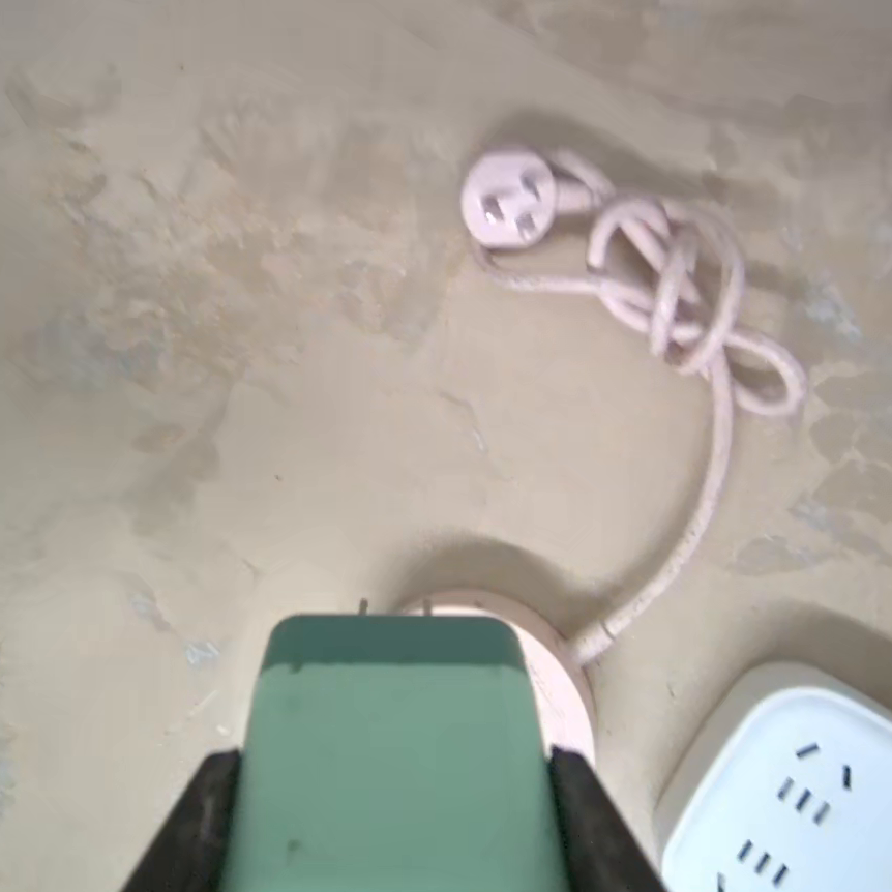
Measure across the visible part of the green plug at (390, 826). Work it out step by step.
Real span ≈ 3.7 cm
Edge pixels: (232, 826), (557, 826)
Apparent span = 557 - 232 = 325 px
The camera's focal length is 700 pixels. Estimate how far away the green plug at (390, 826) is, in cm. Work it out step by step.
Depth = focal length · real span / apparent span = 700 · 3.7 / 325 = 8.0 cm
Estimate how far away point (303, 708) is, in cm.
9.4
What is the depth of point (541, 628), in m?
0.278
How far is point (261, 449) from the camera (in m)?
0.320
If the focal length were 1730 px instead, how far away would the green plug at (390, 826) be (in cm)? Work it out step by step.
Depth = focal length · real span / apparent span = 1730 · 3.7 / 325 = 19.7 cm
